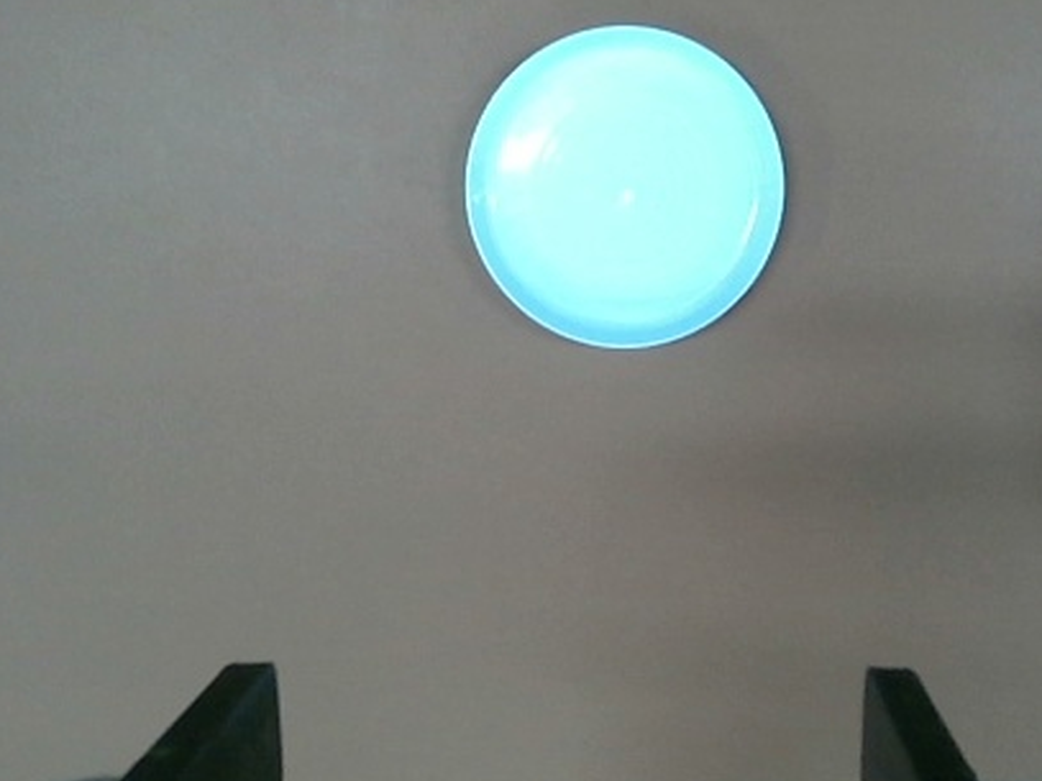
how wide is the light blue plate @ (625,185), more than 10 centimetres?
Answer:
Yep
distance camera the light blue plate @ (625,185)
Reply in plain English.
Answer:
The range from the camera to the light blue plate @ (625,185) is 589 millimetres.
